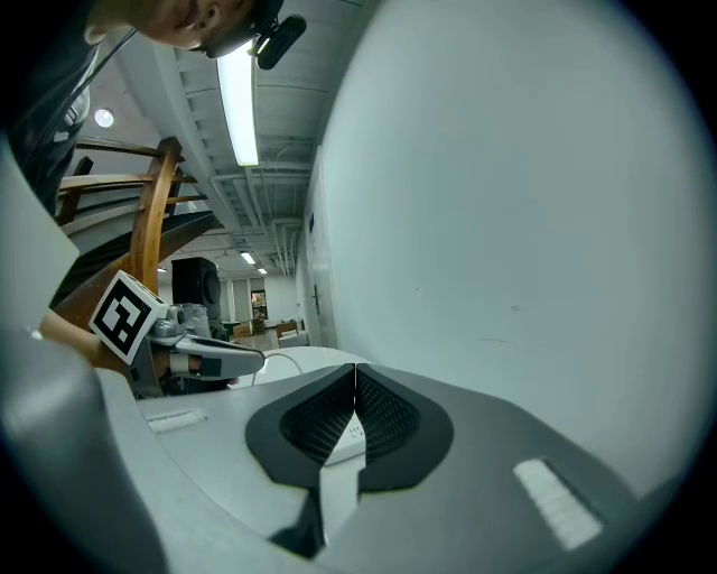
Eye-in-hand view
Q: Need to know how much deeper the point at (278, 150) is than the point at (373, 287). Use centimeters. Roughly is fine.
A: The point at (278, 150) sits 78 cm further back.
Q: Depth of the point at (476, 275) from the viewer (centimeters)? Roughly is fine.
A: About 23 cm from the camera.
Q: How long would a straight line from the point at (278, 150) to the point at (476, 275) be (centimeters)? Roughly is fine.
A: I get 192 cm.
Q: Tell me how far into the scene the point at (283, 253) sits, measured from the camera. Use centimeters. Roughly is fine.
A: Roughly 316 cm.
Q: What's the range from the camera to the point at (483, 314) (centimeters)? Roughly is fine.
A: Roughly 22 cm.
